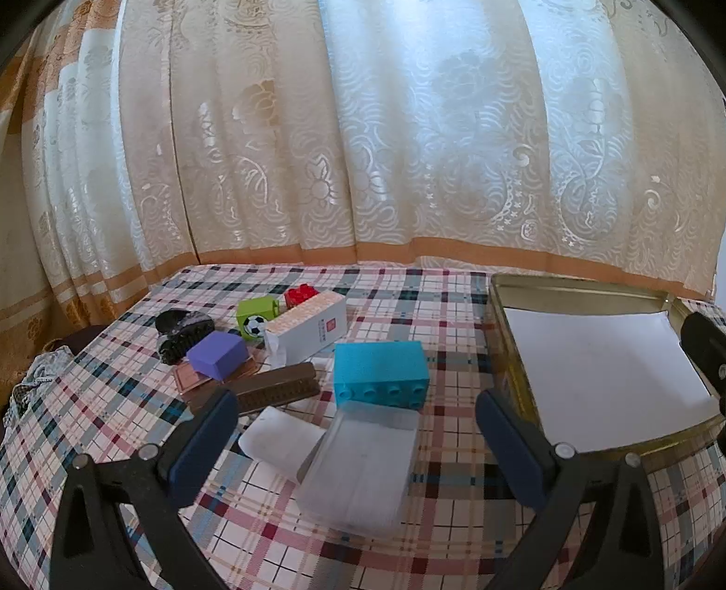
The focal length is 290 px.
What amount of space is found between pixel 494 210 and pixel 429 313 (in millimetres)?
174

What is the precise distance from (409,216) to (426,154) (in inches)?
3.62

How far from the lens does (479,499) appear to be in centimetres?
12.2

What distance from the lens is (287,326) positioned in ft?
0.722

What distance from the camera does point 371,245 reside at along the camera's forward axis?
0.397m

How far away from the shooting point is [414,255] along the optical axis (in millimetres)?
408

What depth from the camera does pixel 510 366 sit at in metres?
0.162

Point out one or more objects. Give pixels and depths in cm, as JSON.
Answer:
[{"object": "checked tabletop", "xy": [457, 289], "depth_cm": 33.6}, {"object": "teal block", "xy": [381, 371], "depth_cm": 18.3}, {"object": "frosted plastic box", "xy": [360, 466], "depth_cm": 13.0}]

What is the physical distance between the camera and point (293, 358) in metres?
0.229

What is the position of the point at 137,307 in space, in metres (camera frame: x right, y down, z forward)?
(-0.373, 0.015, 0.363)

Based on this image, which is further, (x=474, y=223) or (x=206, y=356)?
(x=474, y=223)

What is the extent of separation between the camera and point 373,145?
1.027 feet

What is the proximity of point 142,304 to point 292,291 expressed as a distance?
0.964 feet

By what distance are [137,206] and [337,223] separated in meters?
0.403

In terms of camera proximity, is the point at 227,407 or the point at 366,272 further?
the point at 366,272

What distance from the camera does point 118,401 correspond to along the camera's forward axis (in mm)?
190

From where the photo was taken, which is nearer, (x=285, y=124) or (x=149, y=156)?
(x=285, y=124)

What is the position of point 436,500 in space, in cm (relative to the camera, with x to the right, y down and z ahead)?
(4.2, 11.5, 12.6)
